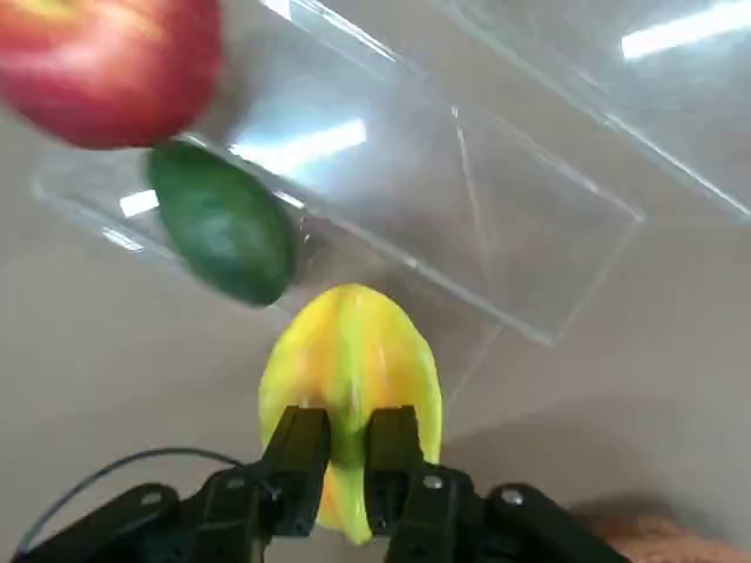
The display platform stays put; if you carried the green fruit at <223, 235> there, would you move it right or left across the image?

Right.

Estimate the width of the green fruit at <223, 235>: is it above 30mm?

Yes.

